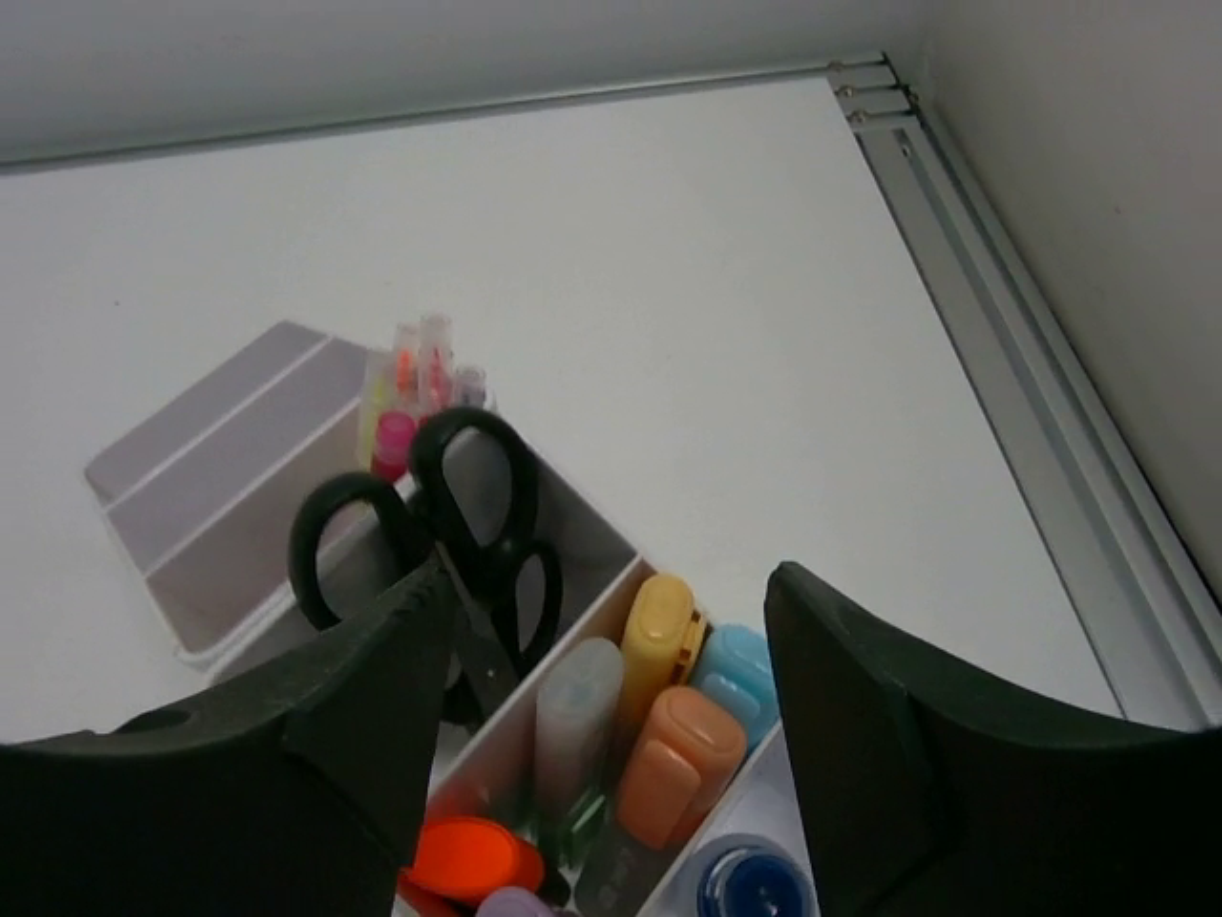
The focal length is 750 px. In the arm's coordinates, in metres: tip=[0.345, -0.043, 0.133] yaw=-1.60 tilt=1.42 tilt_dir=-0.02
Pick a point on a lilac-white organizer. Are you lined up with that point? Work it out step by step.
Lilac-white organizer: at (201, 488)
Spot straight below the gripper: (620, 634)
Error right in the image: about -0.139 m
Error up in the image: about 0.066 m
Image right, in the arm's axes = (cos(yaw), sin(yaw)) = (cos(-1.60), sin(-1.60)) = (-0.029, -1.000)
Image up, in the arm's axes = (-sin(yaw), cos(yaw)) = (1.000, -0.029)
Move = error right * image right + error up * image up = -0.139 * (-0.029, -1.000) + 0.066 * (1.000, -0.029) = (0.070, 0.137) m
New position = tip + move = (0.345, -0.043) + (0.070, 0.137) = (0.415, 0.094) m
Length of the move = sqrt(0.070^2 + 0.137^2) = 0.154 m
Lined up (within 0.02 m)? 0.154 >= 0.02, so no
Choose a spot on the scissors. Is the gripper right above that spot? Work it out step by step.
Scissors: at (417, 526)
Spot straight below the gripper: (620, 634)
Error right in the image: about -0.045 m
Error up in the image: about 0.021 m
Image right, in the arm's axes = (cos(yaw), sin(yaw)) = (cos(-1.60), sin(-1.60)) = (-0.029, -1.000)
Image up, in the arm's axes = (-sin(yaw), cos(yaw)) = (1.000, -0.029)
Move = error right * image right + error up * image up = -0.045 * (-0.029, -1.000) + 0.021 * (1.000, -0.029) = (0.022, 0.044) m
New position = tip + move = (0.345, -0.043) + (0.022, 0.044) = (0.367, 0.001) m
Length of the move = sqrt(0.022^2 + 0.044^2) = 0.049 m
Lined up (within 0.02 m)? 0.049 >= 0.02, so no
